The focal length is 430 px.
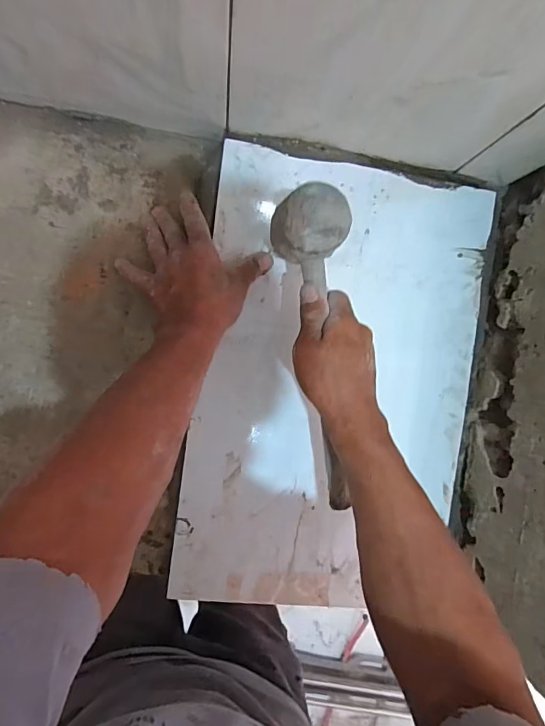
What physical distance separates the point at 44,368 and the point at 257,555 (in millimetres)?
307

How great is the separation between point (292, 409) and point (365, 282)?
0.532ft

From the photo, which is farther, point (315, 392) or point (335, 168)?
point (335, 168)

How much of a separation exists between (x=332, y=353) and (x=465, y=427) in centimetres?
26.0

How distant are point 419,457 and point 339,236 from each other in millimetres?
280

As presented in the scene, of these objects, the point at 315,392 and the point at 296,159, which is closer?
the point at 315,392

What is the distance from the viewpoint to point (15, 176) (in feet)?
1.475

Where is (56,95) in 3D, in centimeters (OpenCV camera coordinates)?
(-21.0, -26.1, 41.9)

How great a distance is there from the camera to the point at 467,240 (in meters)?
0.491

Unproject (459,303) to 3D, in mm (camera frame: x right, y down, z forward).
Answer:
(213, -67, 488)

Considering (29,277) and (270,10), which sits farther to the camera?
(29,277)

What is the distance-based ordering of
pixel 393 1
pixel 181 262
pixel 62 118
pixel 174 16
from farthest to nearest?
1. pixel 62 118
2. pixel 181 262
3. pixel 174 16
4. pixel 393 1

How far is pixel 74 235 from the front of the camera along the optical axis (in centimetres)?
45.8

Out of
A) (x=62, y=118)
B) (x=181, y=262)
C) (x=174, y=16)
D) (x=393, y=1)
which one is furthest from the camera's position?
(x=62, y=118)

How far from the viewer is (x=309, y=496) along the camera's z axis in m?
0.475

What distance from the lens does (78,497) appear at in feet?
0.803

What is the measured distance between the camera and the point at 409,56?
307 mm

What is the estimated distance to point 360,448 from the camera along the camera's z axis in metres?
0.328

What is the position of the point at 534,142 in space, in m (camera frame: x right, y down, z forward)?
(0.243, -0.205, 0.399)

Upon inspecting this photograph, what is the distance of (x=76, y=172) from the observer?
457 mm

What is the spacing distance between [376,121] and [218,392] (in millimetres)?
308

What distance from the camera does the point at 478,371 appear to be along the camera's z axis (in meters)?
0.499

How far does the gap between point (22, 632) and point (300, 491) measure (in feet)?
1.057
